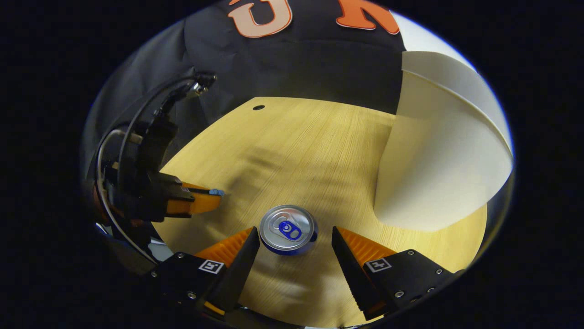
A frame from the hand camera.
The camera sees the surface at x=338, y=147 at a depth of 335 millimeters.
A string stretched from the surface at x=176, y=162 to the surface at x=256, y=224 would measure 419 millimeters.
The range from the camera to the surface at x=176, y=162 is 399 millimeters.
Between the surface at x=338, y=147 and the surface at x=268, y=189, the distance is 195 millimeters.
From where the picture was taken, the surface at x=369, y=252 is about 83 millimeters away.
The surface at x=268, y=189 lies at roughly 279 millimeters from the camera.
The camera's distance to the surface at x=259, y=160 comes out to 339 millimeters.
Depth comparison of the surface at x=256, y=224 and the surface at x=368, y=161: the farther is the surface at x=368, y=161.
